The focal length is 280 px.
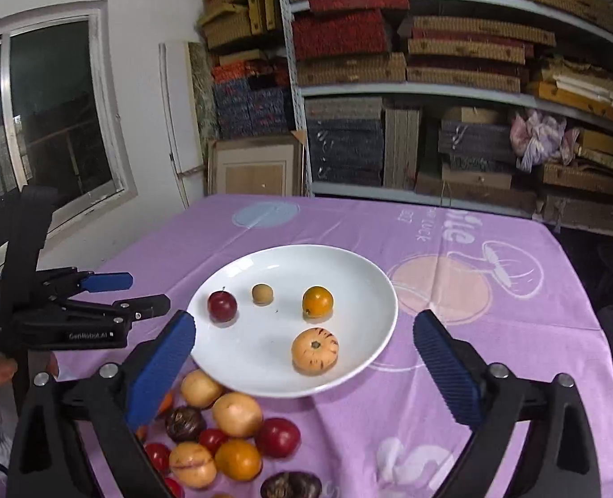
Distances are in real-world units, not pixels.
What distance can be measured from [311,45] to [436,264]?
111.3 cm

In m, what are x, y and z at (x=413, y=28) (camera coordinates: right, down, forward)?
(0.484, -0.970, 0.857)

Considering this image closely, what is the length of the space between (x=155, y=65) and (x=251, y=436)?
1695mm

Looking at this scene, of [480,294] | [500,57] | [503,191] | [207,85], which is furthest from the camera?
[207,85]

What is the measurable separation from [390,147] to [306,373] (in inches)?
47.44

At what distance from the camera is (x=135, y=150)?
1193mm

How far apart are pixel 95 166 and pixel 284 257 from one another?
135.2 cm

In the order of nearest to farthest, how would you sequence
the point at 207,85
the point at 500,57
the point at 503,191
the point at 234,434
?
1. the point at 234,434
2. the point at 500,57
3. the point at 503,191
4. the point at 207,85

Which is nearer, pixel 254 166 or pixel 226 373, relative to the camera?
pixel 226 373

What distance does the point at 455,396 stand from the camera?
71 millimetres

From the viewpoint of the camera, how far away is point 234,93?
57.12 inches

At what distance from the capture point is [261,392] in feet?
0.714

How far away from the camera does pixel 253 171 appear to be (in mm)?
1452

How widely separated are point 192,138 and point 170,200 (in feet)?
1.328

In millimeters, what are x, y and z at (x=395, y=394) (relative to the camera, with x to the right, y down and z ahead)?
(88, 144, 235)

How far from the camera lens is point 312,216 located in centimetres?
60.4

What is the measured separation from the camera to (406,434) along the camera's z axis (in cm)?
19.6

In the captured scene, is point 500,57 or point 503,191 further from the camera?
point 503,191

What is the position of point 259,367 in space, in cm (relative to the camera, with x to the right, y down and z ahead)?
(-5.0, 12.8, 27.5)

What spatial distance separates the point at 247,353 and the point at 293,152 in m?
1.202

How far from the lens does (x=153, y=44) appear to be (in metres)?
1.045

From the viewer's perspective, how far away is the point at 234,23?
1.162 meters
